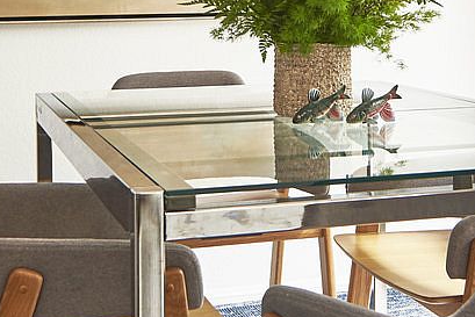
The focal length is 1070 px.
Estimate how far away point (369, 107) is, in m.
2.00
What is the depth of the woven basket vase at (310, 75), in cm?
208.6
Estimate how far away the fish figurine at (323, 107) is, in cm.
201.0
